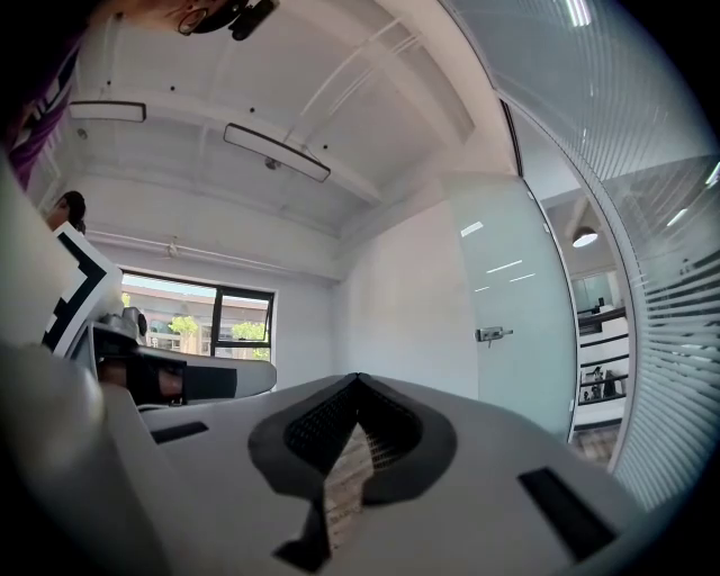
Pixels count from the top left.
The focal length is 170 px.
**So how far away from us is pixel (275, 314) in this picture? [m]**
approx. 2.54 m

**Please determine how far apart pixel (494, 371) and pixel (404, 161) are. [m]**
approx. 2.75 m

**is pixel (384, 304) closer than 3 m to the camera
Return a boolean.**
true

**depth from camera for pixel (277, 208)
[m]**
approx. 2.68 m

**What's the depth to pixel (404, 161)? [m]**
approx. 2.13 m

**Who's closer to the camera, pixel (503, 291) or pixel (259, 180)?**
pixel (503, 291)

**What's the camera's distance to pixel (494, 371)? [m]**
approx. 0.76 m

